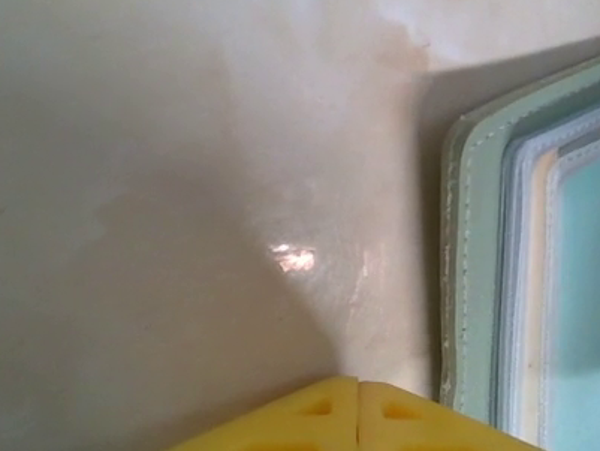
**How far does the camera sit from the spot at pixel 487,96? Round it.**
9 centimeters

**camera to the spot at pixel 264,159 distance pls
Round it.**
7 centimeters

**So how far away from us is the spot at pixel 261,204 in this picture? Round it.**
8 centimeters

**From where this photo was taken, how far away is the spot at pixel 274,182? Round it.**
8 centimeters

